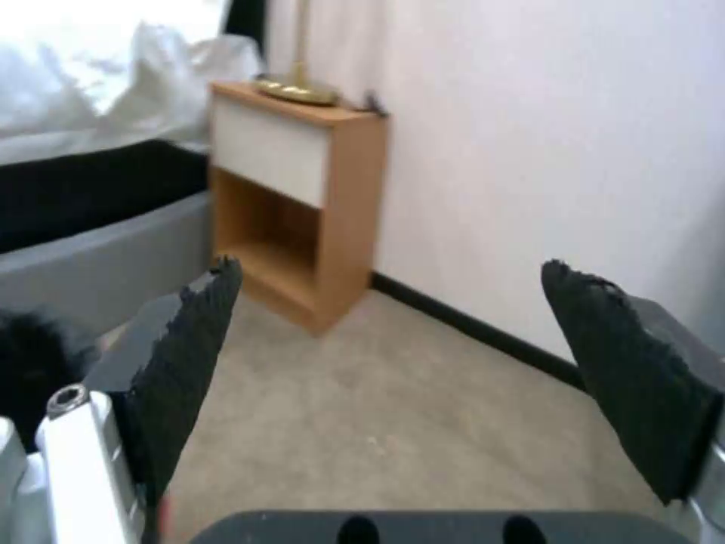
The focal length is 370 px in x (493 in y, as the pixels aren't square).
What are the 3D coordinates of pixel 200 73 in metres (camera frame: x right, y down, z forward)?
(-0.458, -0.419, 1.027)

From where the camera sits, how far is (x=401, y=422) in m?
0.820

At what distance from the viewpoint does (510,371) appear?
1.027 metres

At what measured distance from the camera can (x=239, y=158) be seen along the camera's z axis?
0.975 metres

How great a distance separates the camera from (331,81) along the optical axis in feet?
3.899

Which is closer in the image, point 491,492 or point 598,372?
point 598,372

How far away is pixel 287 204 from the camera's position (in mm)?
1315

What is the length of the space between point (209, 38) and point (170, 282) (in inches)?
20.60

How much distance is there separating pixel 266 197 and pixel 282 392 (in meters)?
0.592

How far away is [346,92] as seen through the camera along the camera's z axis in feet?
3.834

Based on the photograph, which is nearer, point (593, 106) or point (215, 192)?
point (593, 106)

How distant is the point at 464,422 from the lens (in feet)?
2.792

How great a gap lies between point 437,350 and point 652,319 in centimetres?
98.0

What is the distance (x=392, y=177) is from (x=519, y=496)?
28.91 inches

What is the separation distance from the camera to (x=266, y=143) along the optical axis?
921 mm

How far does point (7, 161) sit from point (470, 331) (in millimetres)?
1111

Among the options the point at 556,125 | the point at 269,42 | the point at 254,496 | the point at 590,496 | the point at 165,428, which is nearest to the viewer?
the point at 165,428

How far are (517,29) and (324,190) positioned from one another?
56.6 cm

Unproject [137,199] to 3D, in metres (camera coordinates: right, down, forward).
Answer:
(-0.568, -0.137, 0.916)

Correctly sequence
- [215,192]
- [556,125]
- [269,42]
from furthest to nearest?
[269,42] → [215,192] → [556,125]

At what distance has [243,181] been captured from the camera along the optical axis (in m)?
1.142

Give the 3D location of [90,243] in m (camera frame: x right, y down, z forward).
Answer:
(-0.603, -0.048, 0.804)

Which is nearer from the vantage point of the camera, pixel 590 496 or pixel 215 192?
pixel 590 496
